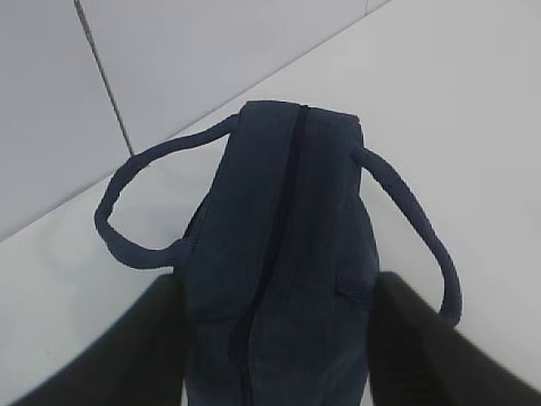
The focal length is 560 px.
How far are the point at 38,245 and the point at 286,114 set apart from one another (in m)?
0.296

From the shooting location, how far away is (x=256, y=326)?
1.089 ft

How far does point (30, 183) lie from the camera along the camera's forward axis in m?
0.524

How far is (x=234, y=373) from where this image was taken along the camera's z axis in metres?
0.342

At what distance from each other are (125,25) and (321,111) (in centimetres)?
19.3

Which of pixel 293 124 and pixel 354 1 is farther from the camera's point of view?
pixel 354 1

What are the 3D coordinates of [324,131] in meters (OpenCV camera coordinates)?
(0.040, -0.054, 0.420)

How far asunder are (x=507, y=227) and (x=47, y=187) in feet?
1.466

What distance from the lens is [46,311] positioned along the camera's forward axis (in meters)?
0.514

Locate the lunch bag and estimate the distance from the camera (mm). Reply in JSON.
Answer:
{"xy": [283, 253], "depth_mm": 357}

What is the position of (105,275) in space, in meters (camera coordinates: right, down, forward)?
(-0.156, 0.068, 0.536)

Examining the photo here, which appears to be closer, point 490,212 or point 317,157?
point 317,157

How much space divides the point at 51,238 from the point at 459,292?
0.389 m

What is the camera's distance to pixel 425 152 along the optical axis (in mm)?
618

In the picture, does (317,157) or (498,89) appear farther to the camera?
(498,89)

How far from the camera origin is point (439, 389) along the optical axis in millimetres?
78

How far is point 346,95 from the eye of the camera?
2.241 feet

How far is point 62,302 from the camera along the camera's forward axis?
520mm
